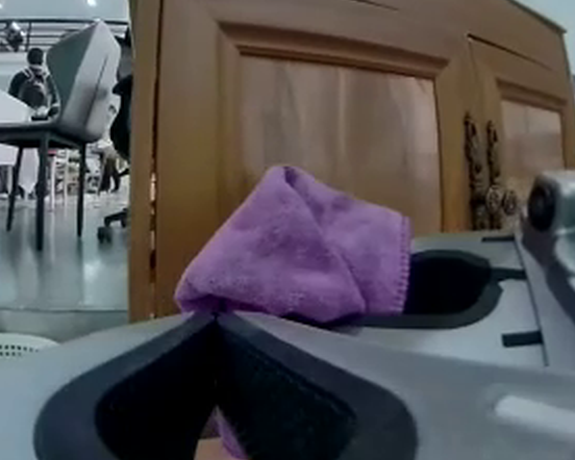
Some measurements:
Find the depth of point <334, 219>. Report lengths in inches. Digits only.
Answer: 6.1
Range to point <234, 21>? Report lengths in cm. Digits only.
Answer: 16.4
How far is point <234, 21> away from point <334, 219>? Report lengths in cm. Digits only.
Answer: 13.3
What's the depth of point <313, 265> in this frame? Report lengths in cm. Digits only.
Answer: 12.4
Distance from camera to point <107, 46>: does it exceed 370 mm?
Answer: Yes.
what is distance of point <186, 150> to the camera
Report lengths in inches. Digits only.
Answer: 6.5
